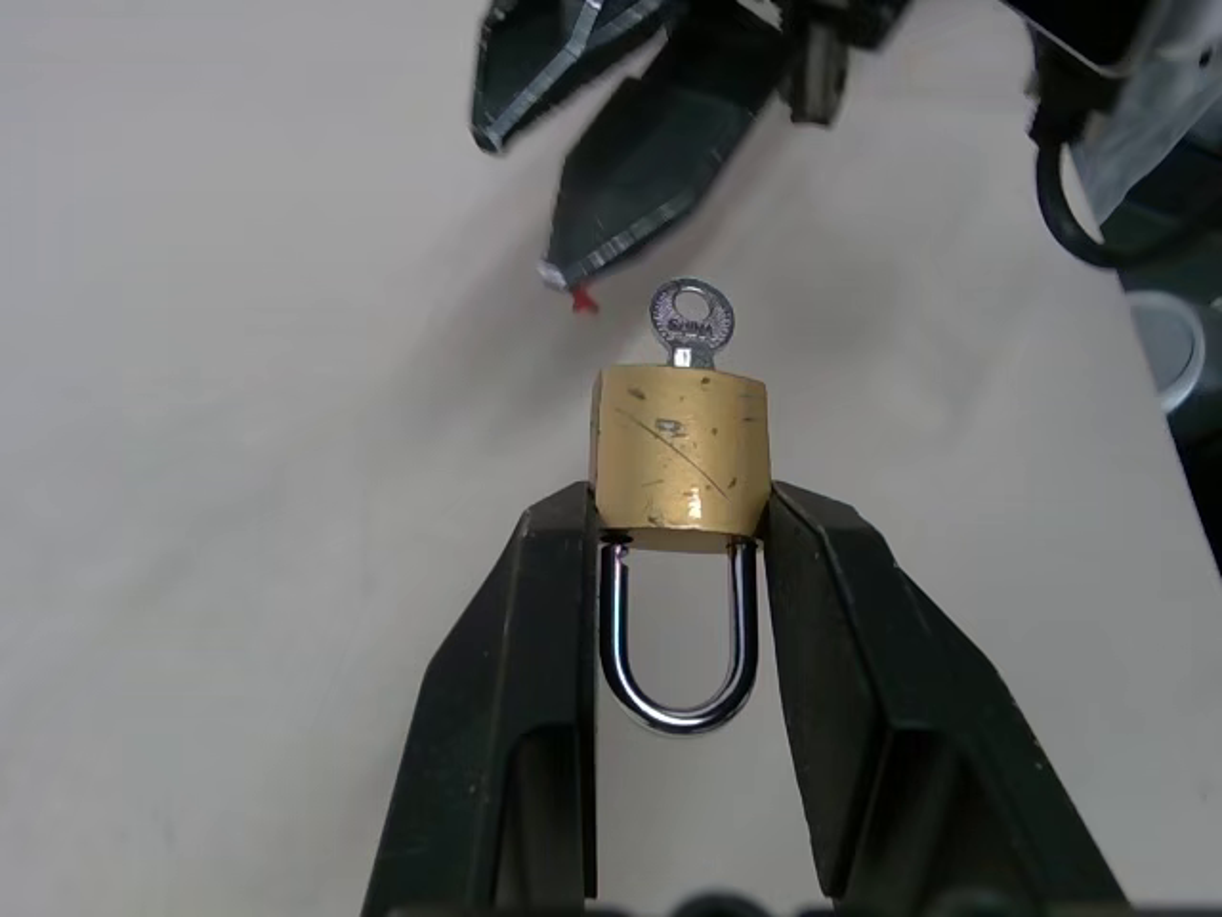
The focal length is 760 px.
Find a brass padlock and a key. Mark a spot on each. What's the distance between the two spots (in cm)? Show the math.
Brass padlock: at (680, 447), depth ≈ 9.4 cm
Key: at (688, 318), depth ≈ 10.6 cm
Gap across the image ≈ 1.9 cm
Depth gap = 10.6 − 9.4 = 1.2 cm
Straight-line distance = √(gap across the image² + depth gap²) = √(1.9² + 1.2²) = 2.2 cm
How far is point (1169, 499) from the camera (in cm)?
20.2
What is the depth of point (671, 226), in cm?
13.1
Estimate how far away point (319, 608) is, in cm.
16.3
